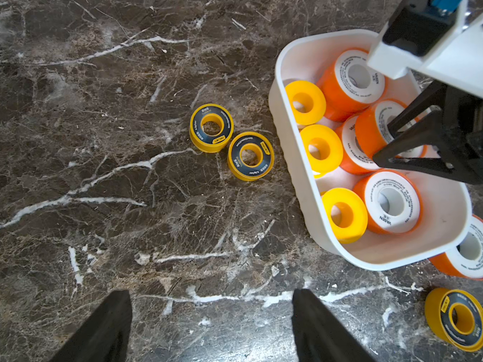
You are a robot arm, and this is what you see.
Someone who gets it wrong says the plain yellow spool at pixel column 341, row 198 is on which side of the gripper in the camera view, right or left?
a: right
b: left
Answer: b
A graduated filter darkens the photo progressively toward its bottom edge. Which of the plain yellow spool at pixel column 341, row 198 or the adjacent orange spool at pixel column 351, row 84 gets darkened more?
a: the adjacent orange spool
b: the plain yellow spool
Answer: b
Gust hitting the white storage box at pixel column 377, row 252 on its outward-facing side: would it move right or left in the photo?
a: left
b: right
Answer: a
